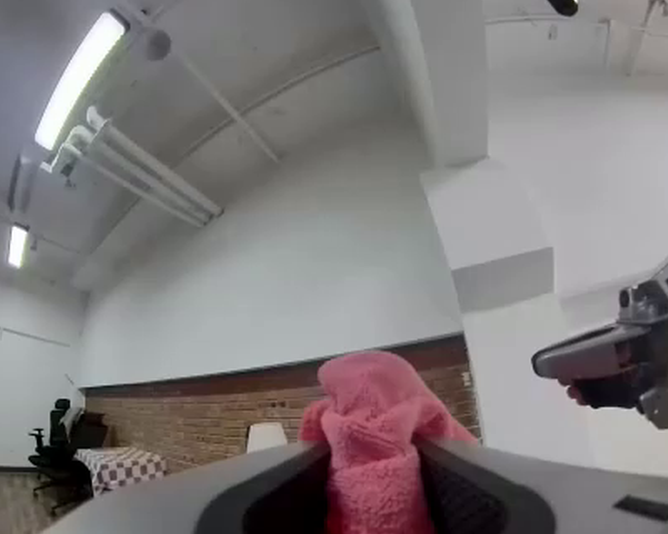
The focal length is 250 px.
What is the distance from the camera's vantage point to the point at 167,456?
156.2 cm

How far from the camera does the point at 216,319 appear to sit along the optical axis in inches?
64.78

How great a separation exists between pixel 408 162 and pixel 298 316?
110.7 cm

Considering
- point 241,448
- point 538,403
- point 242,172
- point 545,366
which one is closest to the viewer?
point 545,366

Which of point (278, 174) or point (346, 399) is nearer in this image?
point (346, 399)

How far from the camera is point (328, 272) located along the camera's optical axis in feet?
4.518

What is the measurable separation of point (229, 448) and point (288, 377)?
688 mm

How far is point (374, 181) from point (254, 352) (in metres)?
1.246

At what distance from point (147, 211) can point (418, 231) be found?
2.646 m

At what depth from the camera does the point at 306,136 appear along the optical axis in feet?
6.325

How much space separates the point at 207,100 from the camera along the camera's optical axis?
1.671 meters

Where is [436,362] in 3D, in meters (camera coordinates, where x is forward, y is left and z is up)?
(1.061, -0.484, -0.443)

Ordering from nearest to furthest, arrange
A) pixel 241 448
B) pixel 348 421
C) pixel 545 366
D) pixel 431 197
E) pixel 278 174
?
pixel 348 421
pixel 545 366
pixel 431 197
pixel 241 448
pixel 278 174

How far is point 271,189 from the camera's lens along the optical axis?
1.932 meters

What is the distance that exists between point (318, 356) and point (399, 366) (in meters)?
1.175

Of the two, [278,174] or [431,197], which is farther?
[278,174]

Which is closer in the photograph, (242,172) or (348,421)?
(348,421)

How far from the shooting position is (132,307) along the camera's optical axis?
239.3 cm

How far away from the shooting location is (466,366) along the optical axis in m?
0.995

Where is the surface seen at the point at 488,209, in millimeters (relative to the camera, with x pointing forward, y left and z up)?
(901, -602, 248)

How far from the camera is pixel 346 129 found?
6.064 ft

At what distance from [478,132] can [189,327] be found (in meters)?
2.134

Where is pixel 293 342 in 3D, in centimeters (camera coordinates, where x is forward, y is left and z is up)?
(129.5, 22.3, -40.1)
